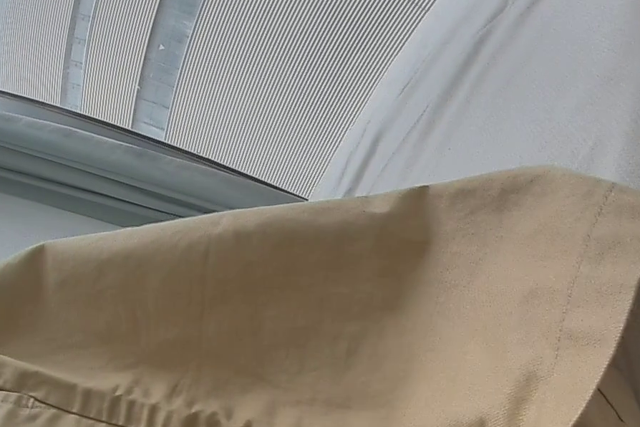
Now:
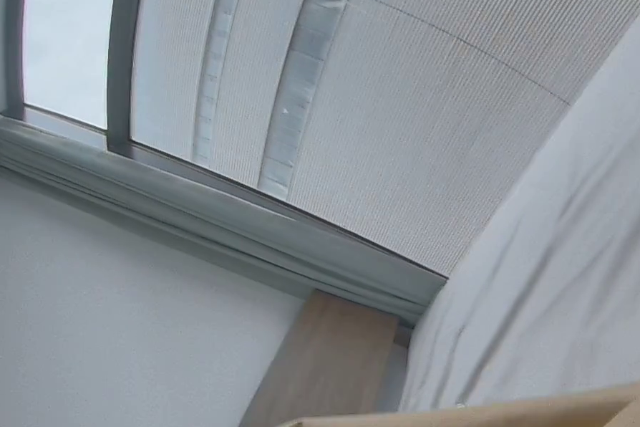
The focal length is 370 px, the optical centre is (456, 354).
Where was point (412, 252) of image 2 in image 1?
[270, 173]
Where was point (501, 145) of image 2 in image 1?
[360, 50]
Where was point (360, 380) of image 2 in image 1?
hidden
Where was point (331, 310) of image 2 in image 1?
hidden
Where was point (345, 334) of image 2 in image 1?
hidden
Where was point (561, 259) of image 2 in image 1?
[389, 139]
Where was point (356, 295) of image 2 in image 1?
hidden
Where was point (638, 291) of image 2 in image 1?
[445, 140]
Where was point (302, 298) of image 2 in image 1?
hidden
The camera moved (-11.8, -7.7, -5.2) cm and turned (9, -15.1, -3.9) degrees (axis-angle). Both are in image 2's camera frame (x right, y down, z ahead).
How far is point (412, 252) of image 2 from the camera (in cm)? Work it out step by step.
Same point in image 1: (270, 173)
Lens distortion: too large to triangulate
Estimated depth: about 145.5 cm
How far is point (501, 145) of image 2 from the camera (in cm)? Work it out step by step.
Same point in image 1: (360, 50)
Lens distortion: too large to triangulate
Estimated depth: about 112.7 cm
